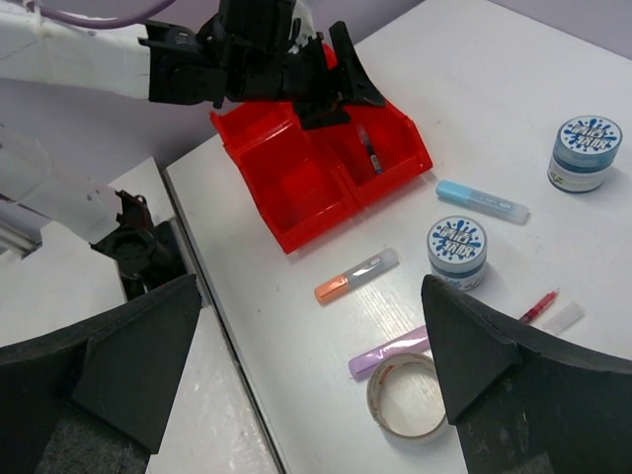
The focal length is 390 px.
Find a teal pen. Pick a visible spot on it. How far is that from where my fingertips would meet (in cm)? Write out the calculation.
Where the fingertips would meet: pixel (309, 284), depth ≈ 14.9 cm
Teal pen: pixel (455, 193), depth ≈ 51.8 cm
Ahead = object depth - fingertip depth = 51.8 - 14.9 = 36.9 cm
Right of the fingertips ≈ 18.1 cm
Down from the fingertips ≈ -7.4 cm
Total distance = √(ahead² + right² + down²) = √(36.9² + 18.1² + (-7.4)²) = 41.8 cm
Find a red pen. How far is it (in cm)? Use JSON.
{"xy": [540, 306], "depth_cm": 42.3}
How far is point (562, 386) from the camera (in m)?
0.060
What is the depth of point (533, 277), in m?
0.444
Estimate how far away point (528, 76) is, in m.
0.605
